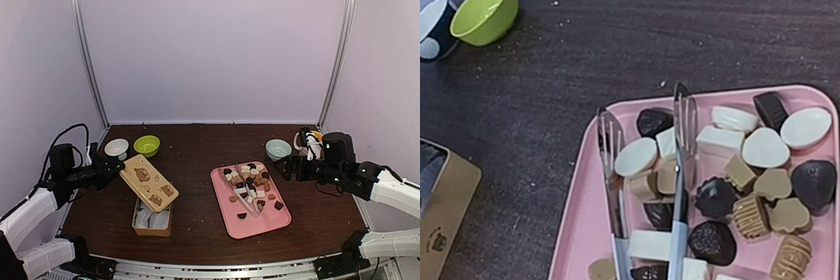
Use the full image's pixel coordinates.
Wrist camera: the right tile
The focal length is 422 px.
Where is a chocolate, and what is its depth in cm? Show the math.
Pixel: (711, 241)
Edge pixels: (688, 243), (736, 243)
Span in the image = 736 − 688 = 48 px
Actual span ≈ 3.3 cm
Distance = focal length × actual span / span in the image = 422 × 3.3 / 48 = 29.0 cm
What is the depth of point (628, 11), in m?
0.471
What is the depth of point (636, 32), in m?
0.445
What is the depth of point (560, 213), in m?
0.356
